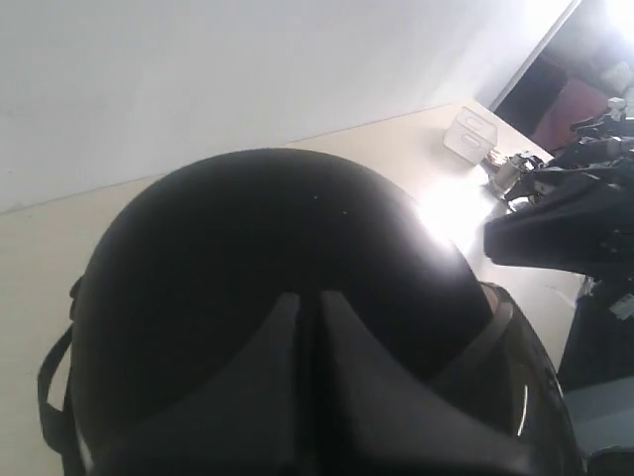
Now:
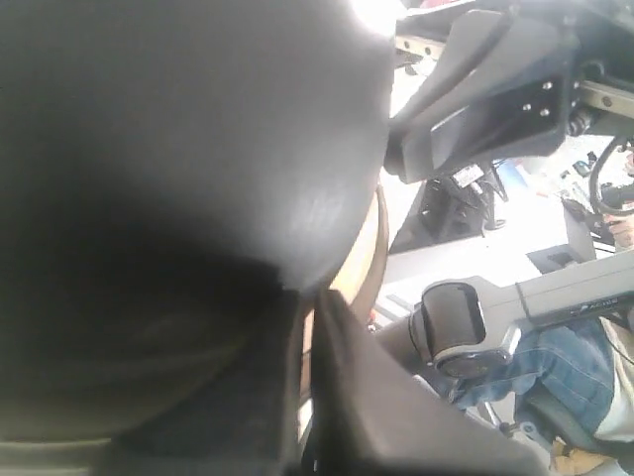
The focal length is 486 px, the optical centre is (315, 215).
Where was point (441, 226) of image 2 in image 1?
[607, 361]
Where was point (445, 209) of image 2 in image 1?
[607, 344]
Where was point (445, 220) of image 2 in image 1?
[610, 355]
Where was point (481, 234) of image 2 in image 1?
out of view
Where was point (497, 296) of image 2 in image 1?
out of view
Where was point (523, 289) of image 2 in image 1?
out of view
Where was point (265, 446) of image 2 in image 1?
on the gripper
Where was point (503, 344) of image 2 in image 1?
out of view
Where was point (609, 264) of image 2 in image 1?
out of view
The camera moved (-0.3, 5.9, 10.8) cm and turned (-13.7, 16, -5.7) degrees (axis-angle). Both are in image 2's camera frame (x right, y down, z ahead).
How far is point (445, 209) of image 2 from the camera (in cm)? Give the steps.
Match in image 1: (607, 344)
Lens distortion: small
With the camera's turn undone = (607, 344) rotated by (13.7, -16, 5.7) degrees = (432, 235)
Disparity in y = 235 - 209 = 26 px
Pixels from centre = 235 - 215 = 20 px
Depth = (focal length * move down - pixels from centre * move ahead) / disparity = (486 * 5.9 - 20 * 10.8) / 26 = (2867.4 - 216) / 26 = 2651.4 / 26 = 102.0 cm
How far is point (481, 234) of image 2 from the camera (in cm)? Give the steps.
Match in image 1: out of view, so can't triangulate
Estimated depth ≈ 98.4 cm
